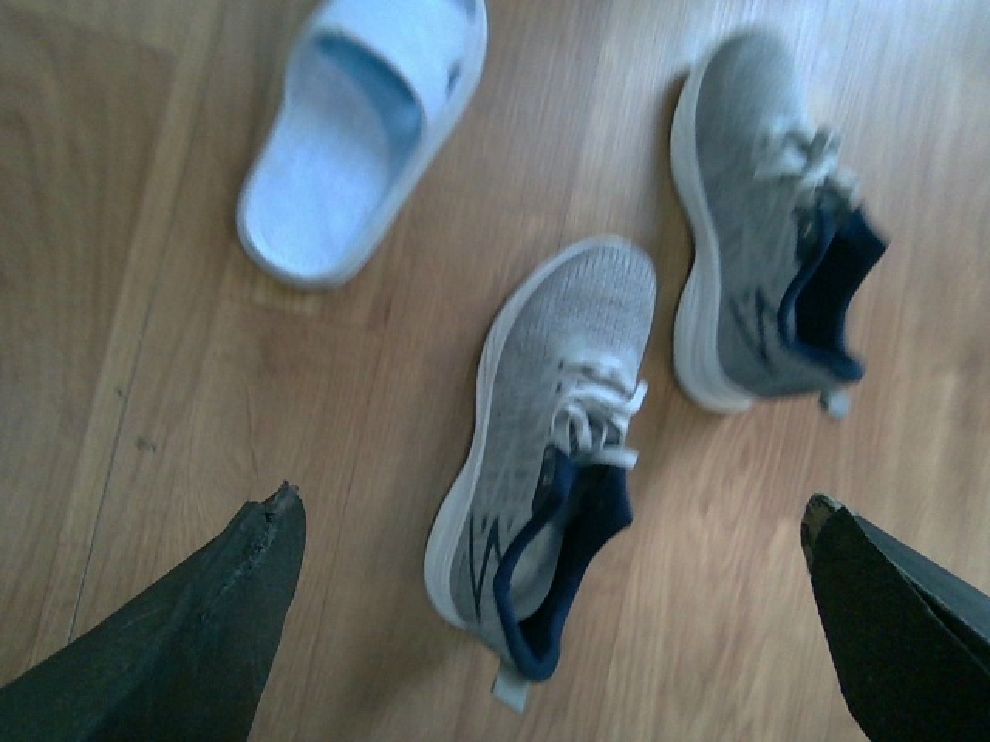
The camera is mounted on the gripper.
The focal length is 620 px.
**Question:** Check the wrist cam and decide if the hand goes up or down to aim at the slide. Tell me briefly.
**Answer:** In this camera frame, the fingers aim at the slide once they move up.

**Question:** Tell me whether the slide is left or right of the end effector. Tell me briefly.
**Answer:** Relative to my fingers, the slide is on my left.

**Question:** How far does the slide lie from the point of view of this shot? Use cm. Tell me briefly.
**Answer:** In this image, the depth of the slide is roughly 34.9 cm.

